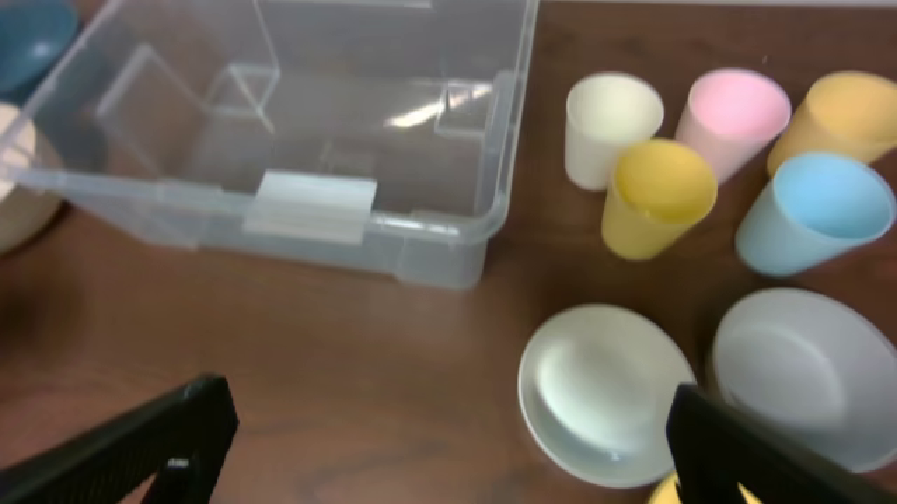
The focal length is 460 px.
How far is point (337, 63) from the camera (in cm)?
51.6
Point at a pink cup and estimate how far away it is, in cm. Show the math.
Location: (736, 116)
Endpoints: (696, 80), (762, 148)
Apparent size = √((762 − 696)² + (148 − 80)²) = 95 px
Real size ≈ 7.8 cm
Distance = focal length × real size / apparent size = 460 × 7.8 / 95 = 37.8 cm
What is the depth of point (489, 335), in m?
0.379
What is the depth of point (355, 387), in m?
0.368
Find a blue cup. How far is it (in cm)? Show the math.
Location: (823, 207)
Endpoints: (788, 159), (830, 258)
Apparent size = √((830 − 788)² + (258 − 159)²) = 108 px
Real size ≈ 7.8 cm
Distance = focal length × real size / apparent size = 460 × 7.8 / 108 = 33.2 cm
